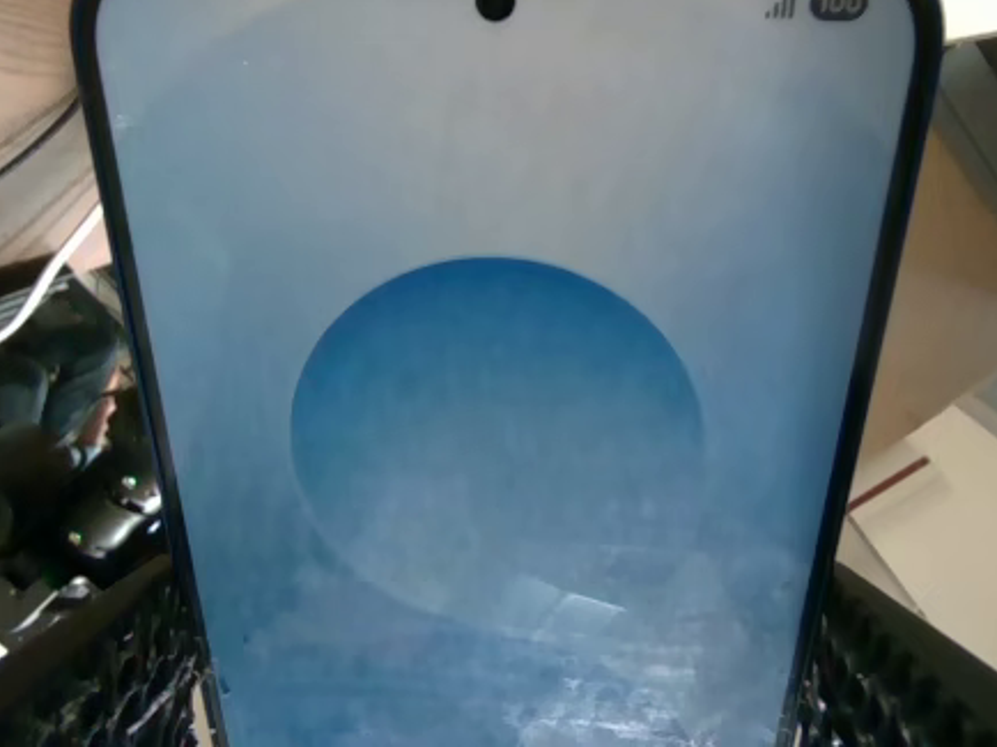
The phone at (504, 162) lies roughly 0.057 m from the fingertips.
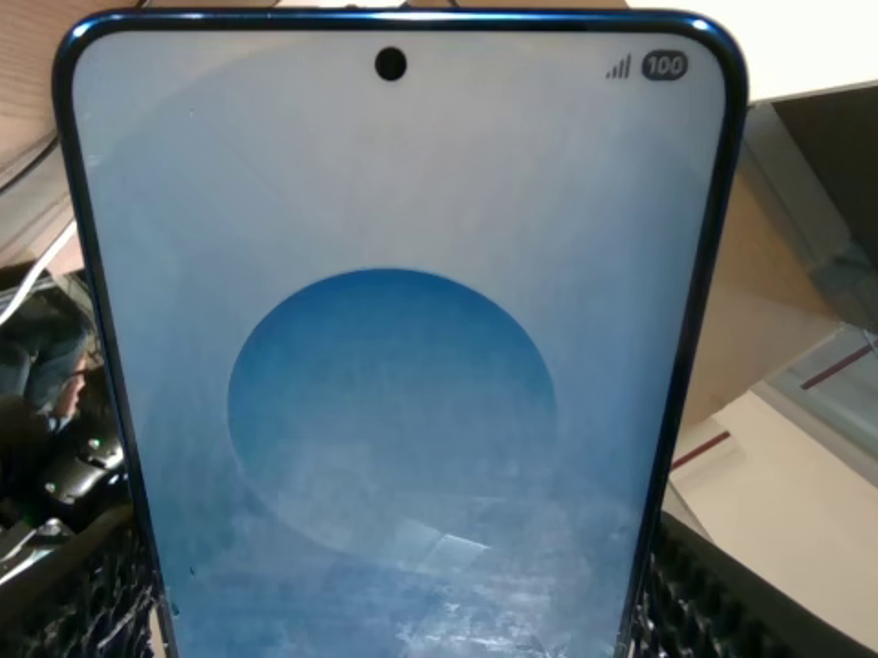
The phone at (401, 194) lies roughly 0.056 m from the fingertips.
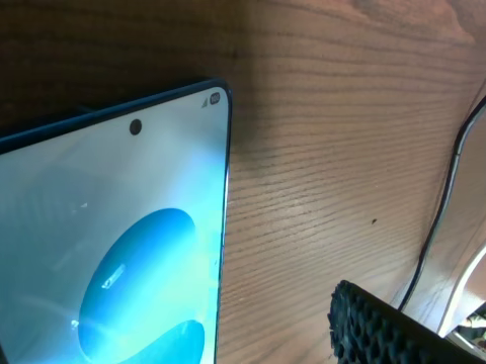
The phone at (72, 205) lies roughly 0.047 m from the fingertips.
